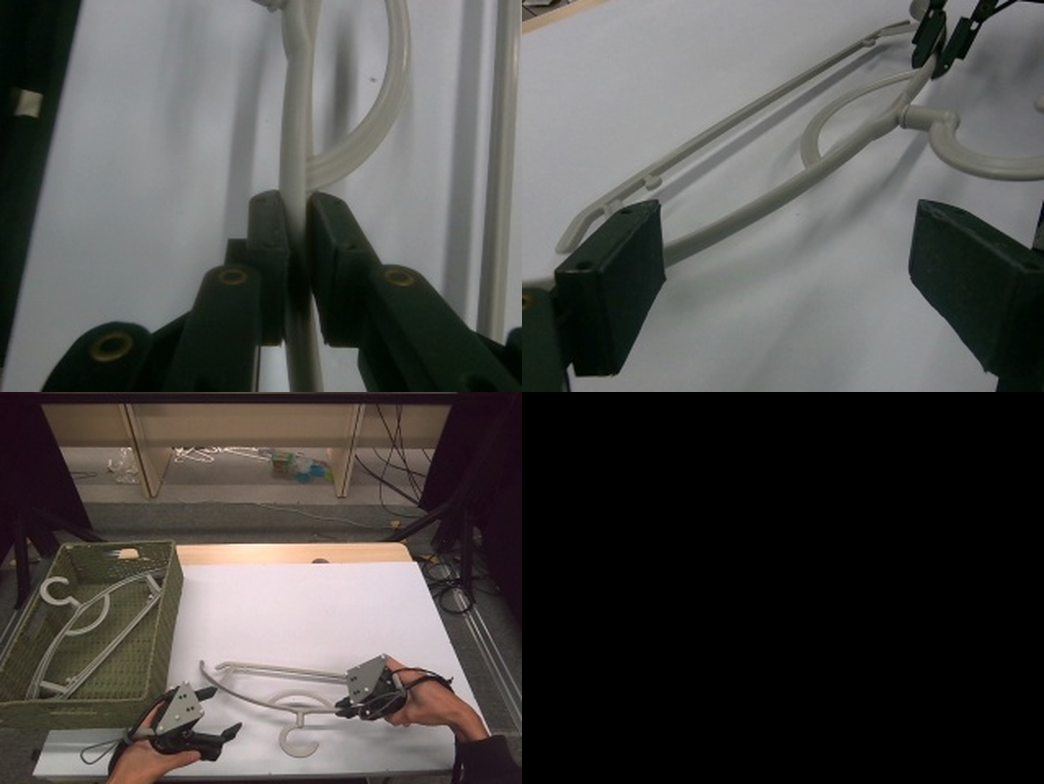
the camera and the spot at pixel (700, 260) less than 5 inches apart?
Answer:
No
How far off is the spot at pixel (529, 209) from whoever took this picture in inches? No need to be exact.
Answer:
8
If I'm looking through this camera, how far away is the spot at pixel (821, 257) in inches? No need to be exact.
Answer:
8
